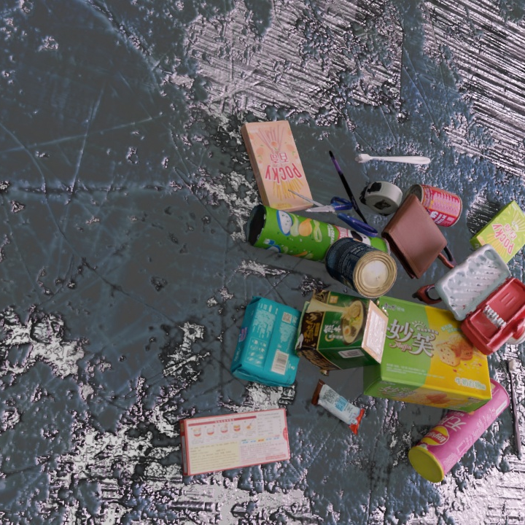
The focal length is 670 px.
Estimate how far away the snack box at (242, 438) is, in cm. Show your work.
Edges: (182, 447), (288, 435)
Actual size parallel to the image plane ≈ 15.5 cm
Size in pixels = √((288 - 182)² + (447 - 435)²) = 107 px
Depth = focal length × actual size / size in pixels = 670 × 15.5 / 107 = 97.1 cm
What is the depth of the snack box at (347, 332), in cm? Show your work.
Edges: (298, 332), (386, 332)
Actual size parallel to the image plane ≈ 13.7 cm
Size in pixels = 386 - 298 = 88 px
Depth = focal length × actual size / size in pixels = 670 × 13.7 / 88 = 104.3 cm
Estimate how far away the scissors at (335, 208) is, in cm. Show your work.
Edges: (293, 194), (374, 228)
Actual size parallel to the image plane ≈ 14.7 cm
Size in pixels = √((374 - 293)² + (228 - 194)²) = 88 px
Depth = focal length × actual size / size in pixels = 670 × 14.7 / 88 = 111.9 cm
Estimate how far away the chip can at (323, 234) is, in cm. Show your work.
Edges: (250, 216), (389, 252)
Actual size parallel to the image plane ≈ 23.7 cm
Size in pixels = √((389 - 250)² + (252 - 216)²) = 144 px
Depth = focal length × actual size / size in pixels = 670 × 23.7 / 144 = 110.3 cm
